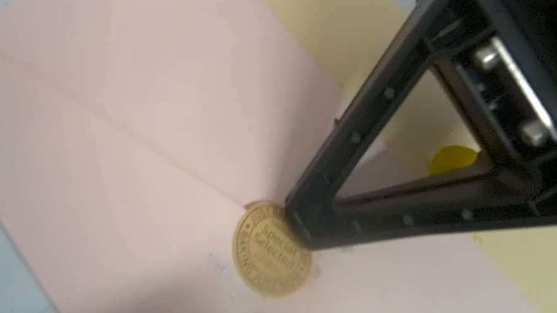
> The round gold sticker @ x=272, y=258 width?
2.0 centimeters.
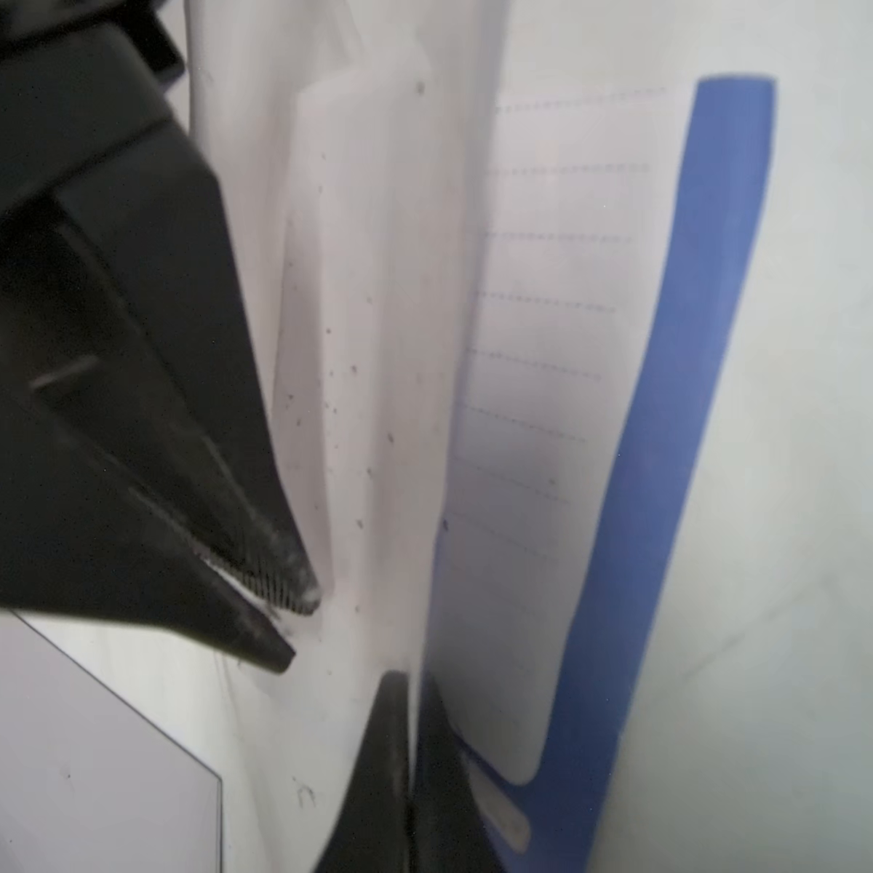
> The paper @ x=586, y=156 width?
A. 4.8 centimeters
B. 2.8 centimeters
B. 2.8 centimeters
